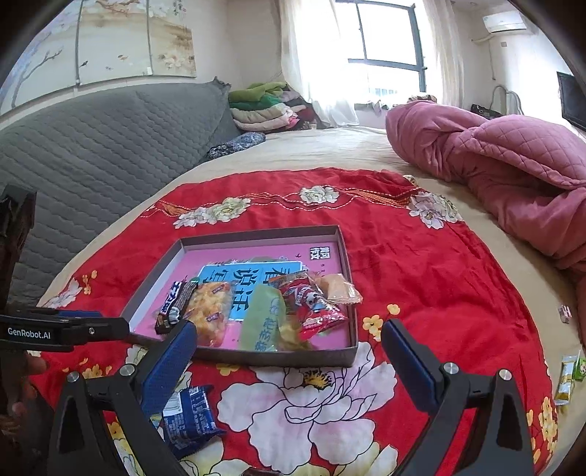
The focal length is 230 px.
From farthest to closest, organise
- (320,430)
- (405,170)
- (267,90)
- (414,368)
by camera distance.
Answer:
(267,90) > (405,170) > (320,430) > (414,368)

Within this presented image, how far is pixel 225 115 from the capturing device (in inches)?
57.36

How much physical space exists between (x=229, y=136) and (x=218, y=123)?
17.5cm

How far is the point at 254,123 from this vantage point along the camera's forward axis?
1.65 m

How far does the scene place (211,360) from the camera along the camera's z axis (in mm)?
213

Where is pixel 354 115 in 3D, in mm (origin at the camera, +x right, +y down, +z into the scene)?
(727, -1599, 2119)

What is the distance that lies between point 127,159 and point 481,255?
1160mm

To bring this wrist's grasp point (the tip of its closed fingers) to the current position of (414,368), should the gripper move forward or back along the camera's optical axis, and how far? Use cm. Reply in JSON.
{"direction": "back", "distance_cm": 5.8}

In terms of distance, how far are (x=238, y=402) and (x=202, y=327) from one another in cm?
8.8

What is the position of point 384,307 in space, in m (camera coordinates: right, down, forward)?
(0.112, 0.061, 0.248)

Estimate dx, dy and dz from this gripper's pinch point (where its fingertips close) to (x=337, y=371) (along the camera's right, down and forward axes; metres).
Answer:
(0.044, 0.074, 0.065)

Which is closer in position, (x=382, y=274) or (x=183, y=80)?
(x=382, y=274)

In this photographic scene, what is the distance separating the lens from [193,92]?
1125 millimetres

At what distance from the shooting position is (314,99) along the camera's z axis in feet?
7.02

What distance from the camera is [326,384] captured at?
7.33 inches

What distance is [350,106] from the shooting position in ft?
6.78

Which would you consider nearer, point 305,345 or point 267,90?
point 305,345

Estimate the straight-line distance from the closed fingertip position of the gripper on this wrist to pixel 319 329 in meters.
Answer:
0.03

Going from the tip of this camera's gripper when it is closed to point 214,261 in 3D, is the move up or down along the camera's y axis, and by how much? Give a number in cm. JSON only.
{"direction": "up", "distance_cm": 2.8}

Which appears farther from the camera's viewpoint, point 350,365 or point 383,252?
point 383,252

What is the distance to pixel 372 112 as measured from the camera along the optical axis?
2222 mm

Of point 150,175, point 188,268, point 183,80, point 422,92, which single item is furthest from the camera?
point 422,92

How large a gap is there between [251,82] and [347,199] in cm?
259.2

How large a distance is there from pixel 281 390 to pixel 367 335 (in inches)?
4.23

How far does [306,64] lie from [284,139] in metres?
1.63

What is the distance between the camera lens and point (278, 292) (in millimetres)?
232

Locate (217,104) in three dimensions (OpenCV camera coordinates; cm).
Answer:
(-55.5, -115.3, 136.4)
